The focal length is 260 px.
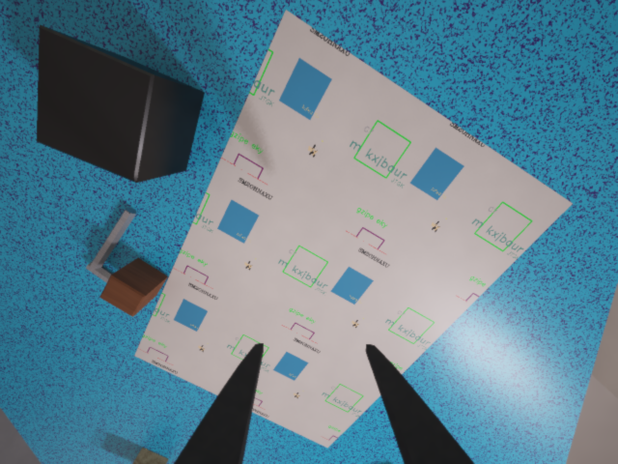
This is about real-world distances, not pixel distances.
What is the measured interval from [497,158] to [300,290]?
15.9 cm

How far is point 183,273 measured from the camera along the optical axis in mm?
209

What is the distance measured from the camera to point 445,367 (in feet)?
0.73

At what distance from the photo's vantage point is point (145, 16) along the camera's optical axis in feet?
0.50

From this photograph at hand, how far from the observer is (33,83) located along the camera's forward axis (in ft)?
0.56

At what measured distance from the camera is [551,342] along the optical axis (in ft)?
0.67

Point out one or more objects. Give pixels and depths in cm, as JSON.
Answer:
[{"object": "block", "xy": [133, 286], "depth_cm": 18.5}, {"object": "cube", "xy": [113, 109], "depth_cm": 12.1}, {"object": "hex key", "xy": [110, 245], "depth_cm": 19.8}]

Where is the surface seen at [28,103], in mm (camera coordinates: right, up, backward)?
(-185, 84, -174)

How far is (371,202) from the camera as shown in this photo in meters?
0.18

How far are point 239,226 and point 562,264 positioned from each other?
228 millimetres

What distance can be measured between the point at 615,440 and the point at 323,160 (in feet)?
7.51

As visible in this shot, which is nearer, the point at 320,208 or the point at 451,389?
the point at 320,208

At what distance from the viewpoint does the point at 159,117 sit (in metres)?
0.13

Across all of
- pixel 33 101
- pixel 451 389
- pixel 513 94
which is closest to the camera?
pixel 513 94

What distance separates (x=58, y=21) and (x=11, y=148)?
9.4 cm

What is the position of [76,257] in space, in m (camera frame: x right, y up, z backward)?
(-0.187, -0.021, -0.213)

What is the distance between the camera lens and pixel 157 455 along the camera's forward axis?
0.958ft

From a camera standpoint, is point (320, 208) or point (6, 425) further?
point (6, 425)
